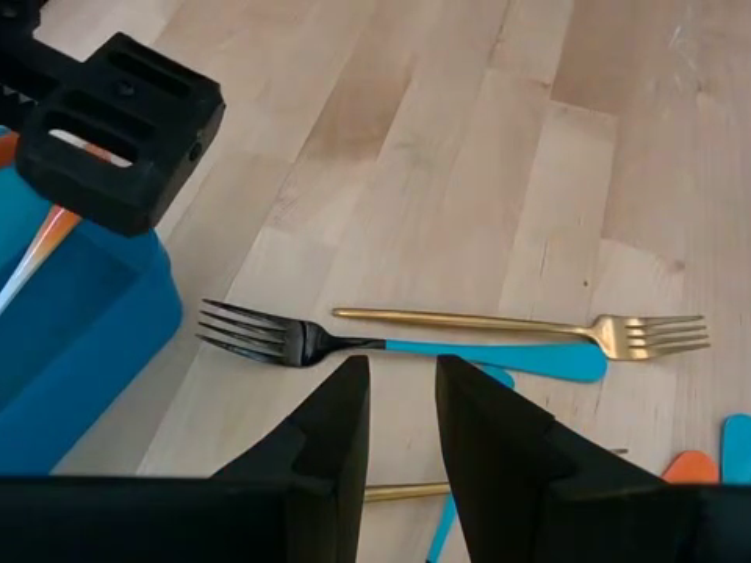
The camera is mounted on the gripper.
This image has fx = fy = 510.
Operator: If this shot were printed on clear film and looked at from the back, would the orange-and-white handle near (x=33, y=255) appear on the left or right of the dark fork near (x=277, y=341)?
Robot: right
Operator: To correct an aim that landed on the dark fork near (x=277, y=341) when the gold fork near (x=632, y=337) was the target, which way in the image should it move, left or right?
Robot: right
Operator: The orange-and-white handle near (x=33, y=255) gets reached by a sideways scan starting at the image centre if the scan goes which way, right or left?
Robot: left
